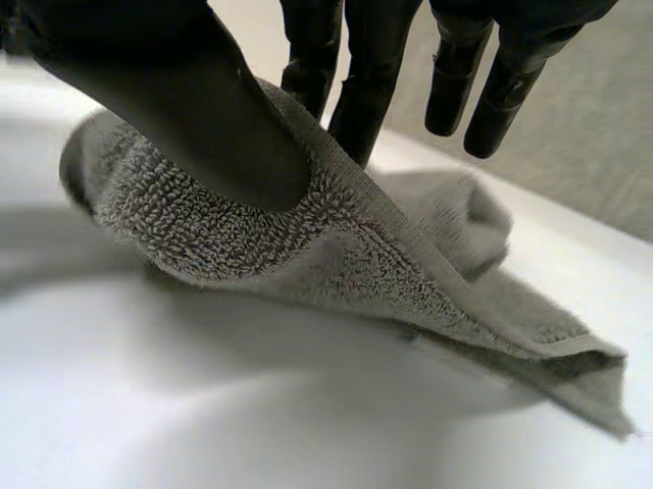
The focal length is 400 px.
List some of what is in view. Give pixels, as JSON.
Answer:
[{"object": "towel", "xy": [305, 246]}, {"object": "worktop", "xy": [154, 406]}]

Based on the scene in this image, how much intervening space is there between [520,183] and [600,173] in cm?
11.2

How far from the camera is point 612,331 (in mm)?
307

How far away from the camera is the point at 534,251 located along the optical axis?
0.422 metres

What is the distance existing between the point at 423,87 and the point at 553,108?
0.839 ft

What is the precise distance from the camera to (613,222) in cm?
55.1

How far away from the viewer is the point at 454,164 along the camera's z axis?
70.3 centimetres

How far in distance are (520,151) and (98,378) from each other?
2.162 ft

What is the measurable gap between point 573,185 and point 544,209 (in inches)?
2.80

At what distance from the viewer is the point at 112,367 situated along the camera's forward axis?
182 mm

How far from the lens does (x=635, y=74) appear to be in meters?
0.517

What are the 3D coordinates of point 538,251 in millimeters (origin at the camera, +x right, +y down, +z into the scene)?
(228, 11, 424)

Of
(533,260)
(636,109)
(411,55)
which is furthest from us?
(411,55)

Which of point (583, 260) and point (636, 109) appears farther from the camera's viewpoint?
point (636, 109)

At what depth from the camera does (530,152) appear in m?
0.631

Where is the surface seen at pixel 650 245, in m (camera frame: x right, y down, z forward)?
(0.423, 0.005, 0.515)

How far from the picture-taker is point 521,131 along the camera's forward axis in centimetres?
63.8

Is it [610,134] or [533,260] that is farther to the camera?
[610,134]
